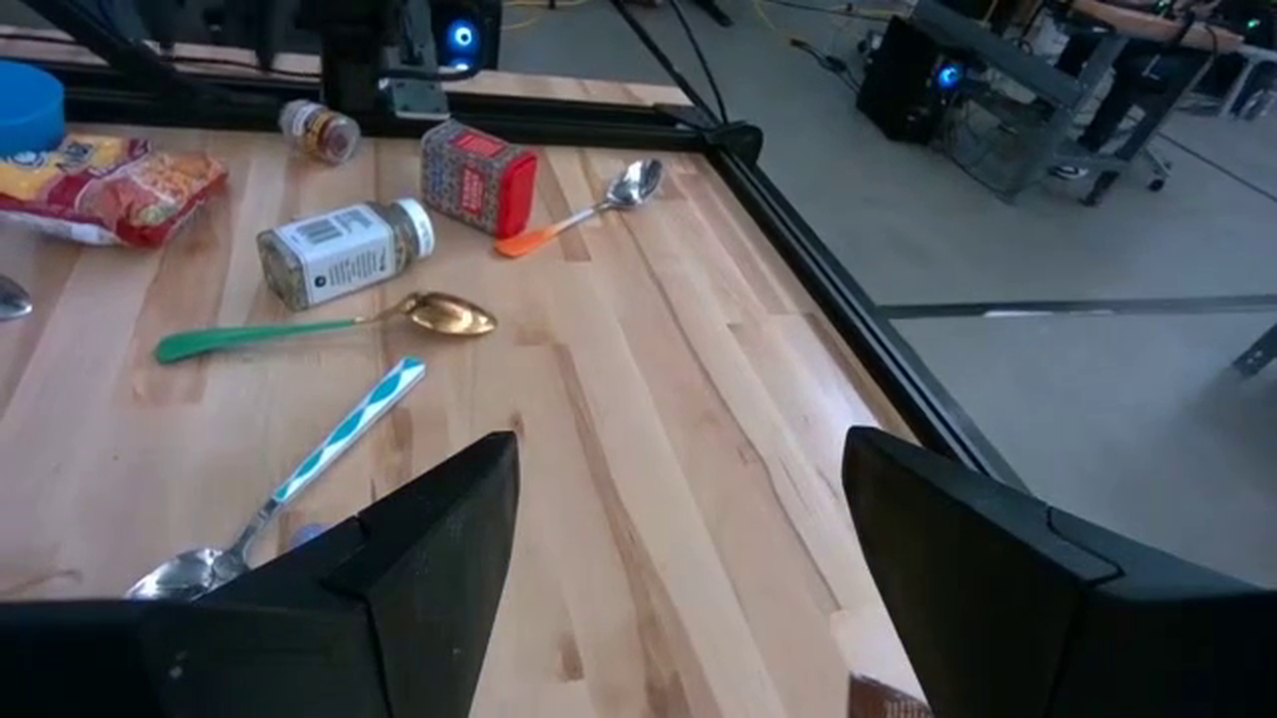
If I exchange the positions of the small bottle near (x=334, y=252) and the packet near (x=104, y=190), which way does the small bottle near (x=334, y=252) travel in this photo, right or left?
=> Left.
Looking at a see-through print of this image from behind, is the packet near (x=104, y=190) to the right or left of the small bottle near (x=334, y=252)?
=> Right.
